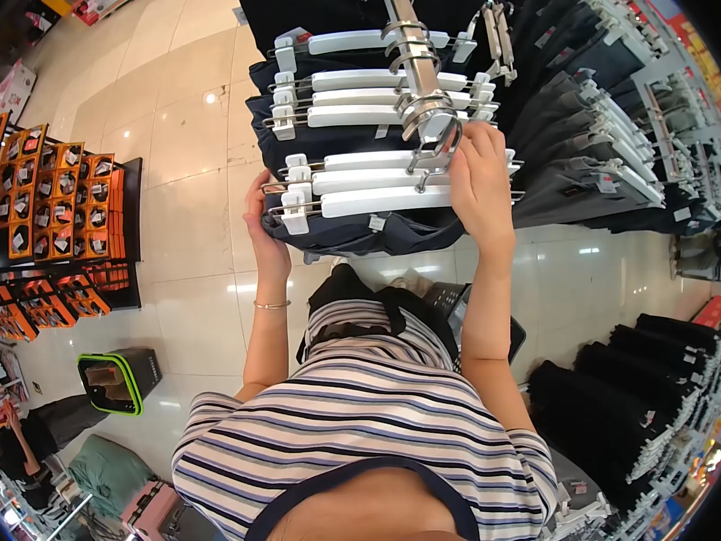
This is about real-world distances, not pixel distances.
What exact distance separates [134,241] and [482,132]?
201.6 cm

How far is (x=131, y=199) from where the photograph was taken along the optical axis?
4.609 ft

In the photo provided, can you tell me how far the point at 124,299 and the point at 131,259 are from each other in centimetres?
27.3

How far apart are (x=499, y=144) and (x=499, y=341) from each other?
241 millimetres

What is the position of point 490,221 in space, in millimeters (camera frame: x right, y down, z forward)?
(130, -49, 254)

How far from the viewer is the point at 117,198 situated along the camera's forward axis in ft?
4.25

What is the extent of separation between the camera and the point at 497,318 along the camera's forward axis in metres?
0.31

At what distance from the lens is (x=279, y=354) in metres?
0.39

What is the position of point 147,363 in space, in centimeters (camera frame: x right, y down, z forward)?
(-135.5, 60.2, 131.8)

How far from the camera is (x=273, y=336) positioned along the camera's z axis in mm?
377

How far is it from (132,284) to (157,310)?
26.8 cm

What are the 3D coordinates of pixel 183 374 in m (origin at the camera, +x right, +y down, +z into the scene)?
(-1.149, 0.685, 1.452)

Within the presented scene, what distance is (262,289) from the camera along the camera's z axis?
34.7 centimetres

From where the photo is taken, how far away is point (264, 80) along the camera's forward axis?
29.4cm

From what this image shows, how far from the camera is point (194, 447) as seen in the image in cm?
16.2

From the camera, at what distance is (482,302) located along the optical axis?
1.038 feet
